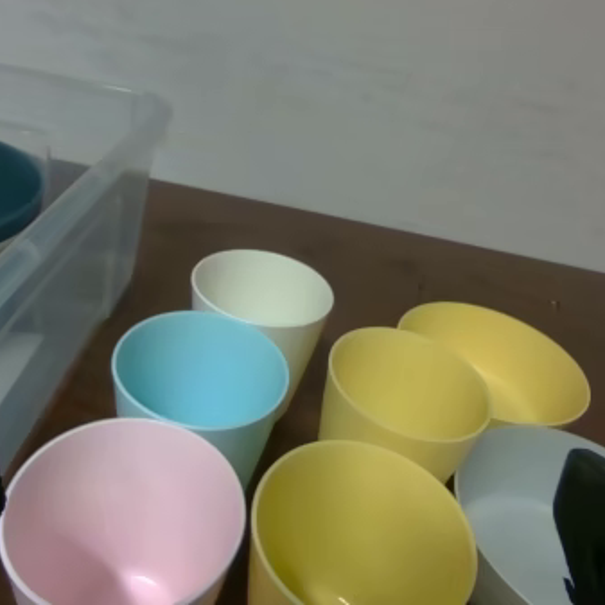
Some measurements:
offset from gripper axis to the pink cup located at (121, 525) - 61 mm to the left, 119 mm down.
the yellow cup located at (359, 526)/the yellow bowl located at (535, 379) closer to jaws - The yellow cup.
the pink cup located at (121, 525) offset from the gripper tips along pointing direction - 102 mm.
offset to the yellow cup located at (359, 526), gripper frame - 37 mm to the right, 121 mm down, 103 mm forward.
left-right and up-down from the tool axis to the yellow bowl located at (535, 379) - 178 mm to the right, 152 mm down.
